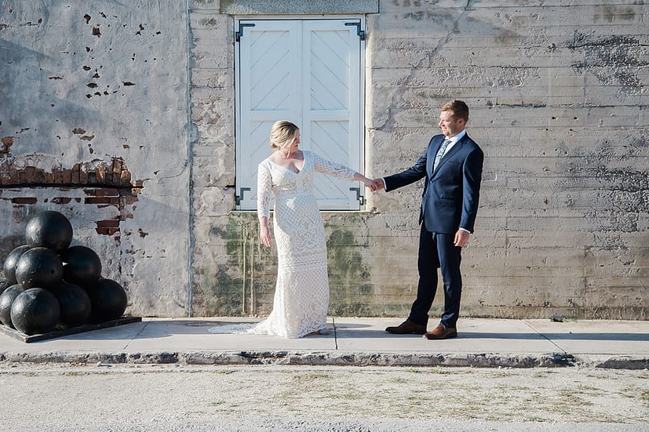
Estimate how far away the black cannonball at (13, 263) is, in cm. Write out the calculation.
Opposite edges: (25, 244), (9, 284)
Real size ≈ 37.0 cm
Apparent size = √((25 − 9)² + (284 − 244)²) = 43 px
Focal length ≈ 860 px
Depth = focal length × real size / apparent size = 860 × 37.0 / 43 = 740.0 cm
